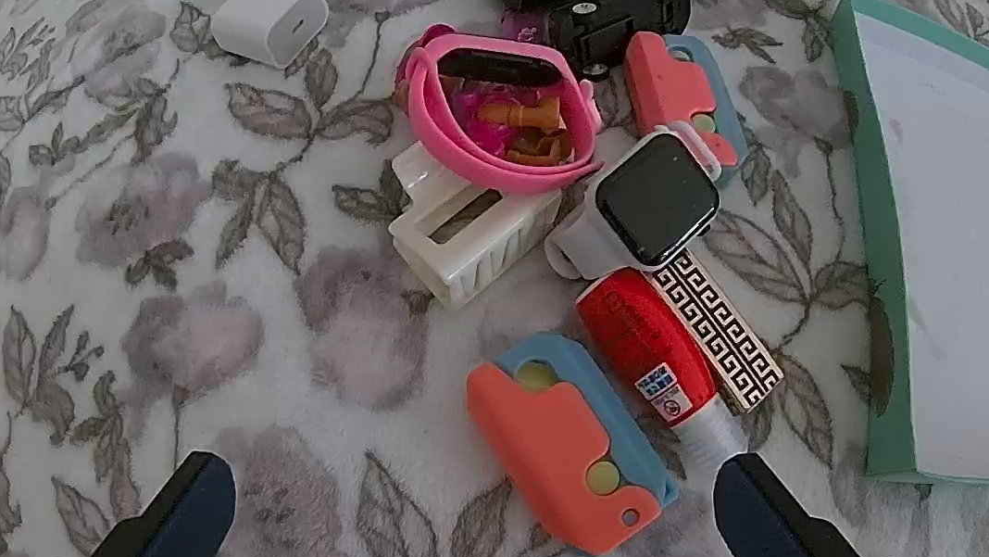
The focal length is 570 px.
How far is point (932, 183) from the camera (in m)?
0.20
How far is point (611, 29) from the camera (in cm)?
20.9
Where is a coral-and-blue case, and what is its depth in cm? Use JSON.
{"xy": [566, 446], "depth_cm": 16.0}
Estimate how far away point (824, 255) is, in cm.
19.3
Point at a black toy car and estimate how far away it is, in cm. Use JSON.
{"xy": [618, 18], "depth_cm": 20.9}
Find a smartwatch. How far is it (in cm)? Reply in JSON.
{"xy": [652, 205], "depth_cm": 15.9}
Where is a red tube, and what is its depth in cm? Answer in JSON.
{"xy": [649, 357], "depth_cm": 16.7}
